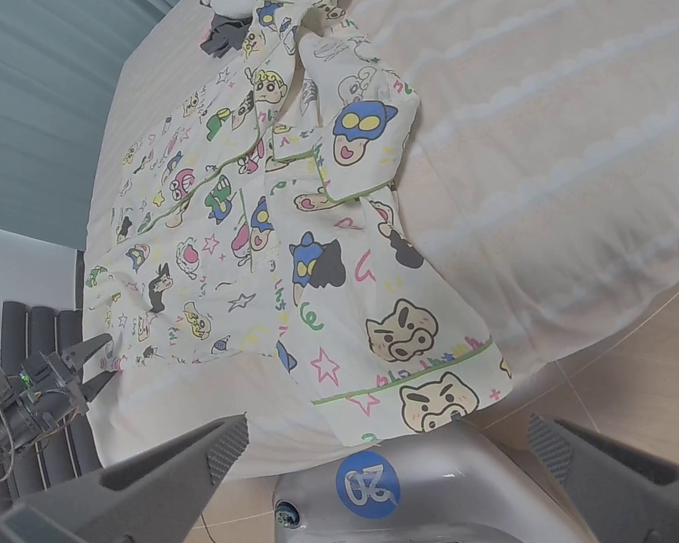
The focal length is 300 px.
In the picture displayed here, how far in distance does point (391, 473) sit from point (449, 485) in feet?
0.254

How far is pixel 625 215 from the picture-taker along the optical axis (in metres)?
0.137

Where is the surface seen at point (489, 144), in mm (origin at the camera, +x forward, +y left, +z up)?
(186, -106, 92)

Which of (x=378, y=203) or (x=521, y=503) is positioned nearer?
(x=378, y=203)

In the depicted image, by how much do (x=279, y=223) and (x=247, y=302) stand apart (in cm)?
8.2

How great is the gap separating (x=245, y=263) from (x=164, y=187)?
0.207 m

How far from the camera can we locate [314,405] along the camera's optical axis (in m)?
0.209

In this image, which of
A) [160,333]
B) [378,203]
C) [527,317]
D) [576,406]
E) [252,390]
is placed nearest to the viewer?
[527,317]

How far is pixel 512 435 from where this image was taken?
45.7 cm

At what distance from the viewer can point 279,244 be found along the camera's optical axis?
230mm

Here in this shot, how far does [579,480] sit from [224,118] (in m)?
0.432

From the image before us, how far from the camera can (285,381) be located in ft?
0.774

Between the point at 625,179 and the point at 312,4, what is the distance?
1.098 feet

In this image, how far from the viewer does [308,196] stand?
0.744 ft

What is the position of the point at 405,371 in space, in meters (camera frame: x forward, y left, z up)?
(0.182, -0.042, -0.065)

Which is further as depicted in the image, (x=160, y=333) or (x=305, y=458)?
(x=160, y=333)

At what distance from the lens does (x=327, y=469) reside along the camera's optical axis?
38.8 cm

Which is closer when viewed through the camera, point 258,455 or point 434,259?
point 434,259

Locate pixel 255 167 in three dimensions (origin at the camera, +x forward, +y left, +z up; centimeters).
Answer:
(29.6, 8.8, 10.7)

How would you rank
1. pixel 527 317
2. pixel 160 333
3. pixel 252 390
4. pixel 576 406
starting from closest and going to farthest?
1. pixel 527 317
2. pixel 252 390
3. pixel 160 333
4. pixel 576 406

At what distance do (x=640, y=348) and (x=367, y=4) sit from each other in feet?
2.334

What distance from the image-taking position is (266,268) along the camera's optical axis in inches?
10.10

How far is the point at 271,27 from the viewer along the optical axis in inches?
13.45
